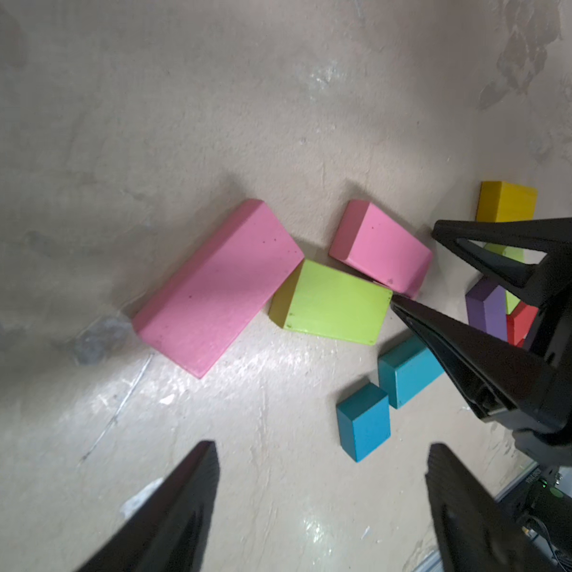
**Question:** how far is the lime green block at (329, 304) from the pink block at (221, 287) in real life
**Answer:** 5.0 centimeters

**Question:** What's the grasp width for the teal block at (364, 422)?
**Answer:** 3.2 centimeters

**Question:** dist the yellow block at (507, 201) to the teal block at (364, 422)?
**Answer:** 16.3 centimeters

